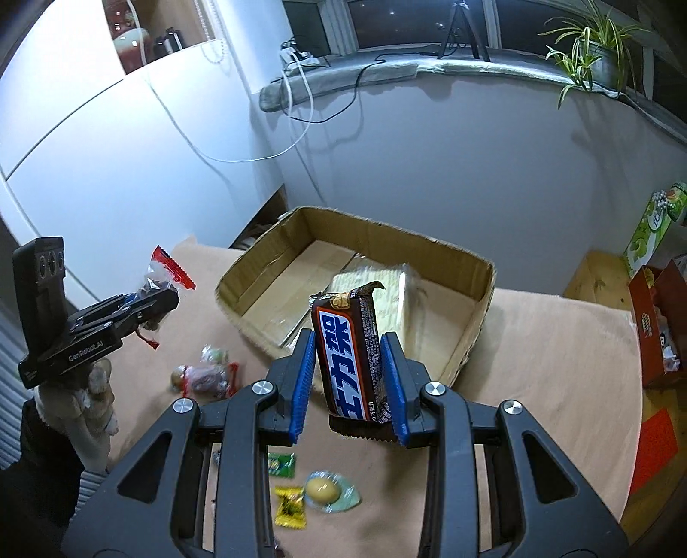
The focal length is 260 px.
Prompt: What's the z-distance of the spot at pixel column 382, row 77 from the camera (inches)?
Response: about 17.8 inches

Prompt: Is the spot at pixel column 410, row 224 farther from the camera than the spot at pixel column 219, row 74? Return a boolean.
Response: true

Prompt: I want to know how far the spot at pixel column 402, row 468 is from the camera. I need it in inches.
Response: about 7.0 inches

